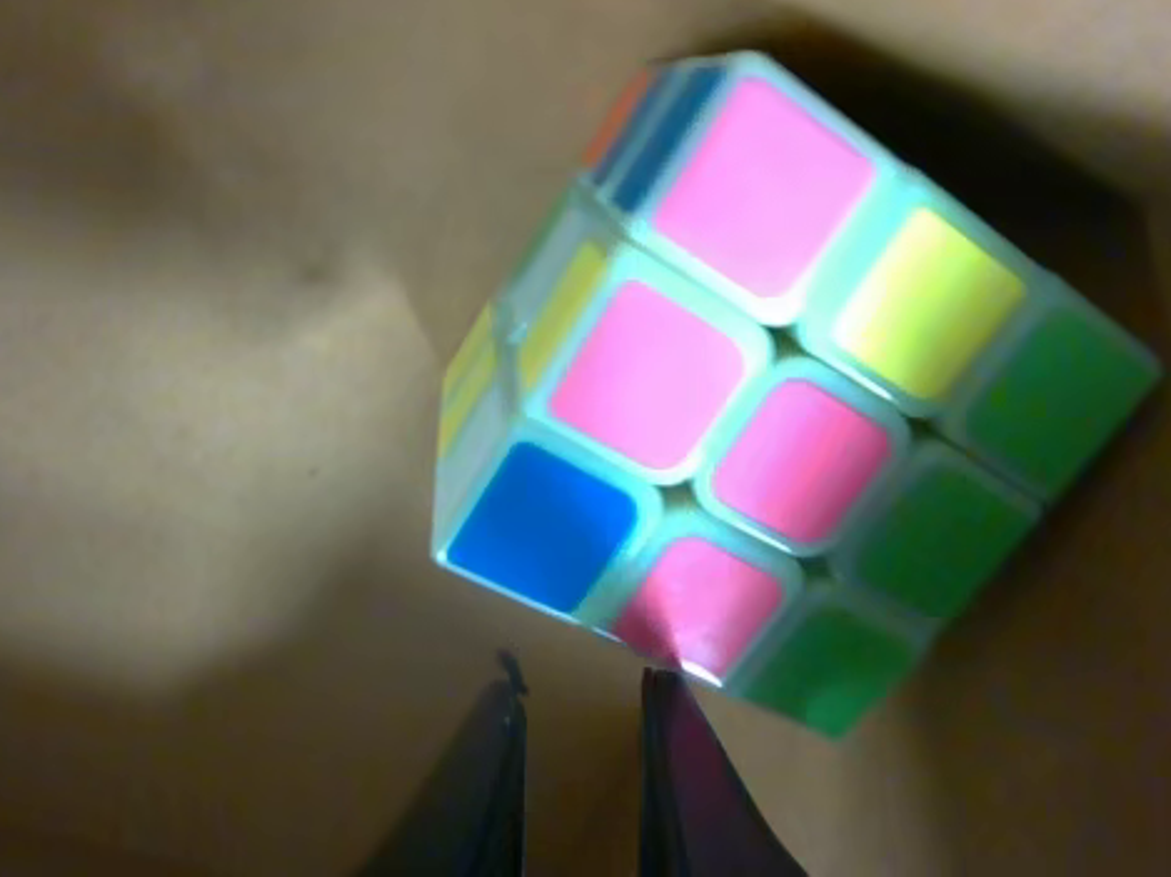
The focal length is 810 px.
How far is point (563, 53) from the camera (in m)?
0.117
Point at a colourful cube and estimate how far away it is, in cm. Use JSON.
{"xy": [785, 391], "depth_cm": 8.1}
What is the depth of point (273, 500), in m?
0.139
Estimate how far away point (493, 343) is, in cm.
10.8
